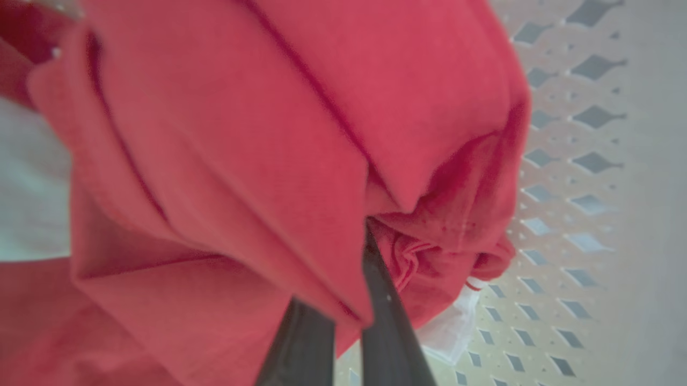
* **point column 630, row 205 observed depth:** 72mm
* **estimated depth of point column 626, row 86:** 65mm
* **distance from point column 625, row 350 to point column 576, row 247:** 36mm
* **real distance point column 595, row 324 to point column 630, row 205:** 44mm
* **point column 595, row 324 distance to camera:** 86mm
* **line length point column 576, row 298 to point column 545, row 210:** 33mm
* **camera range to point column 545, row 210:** 94mm
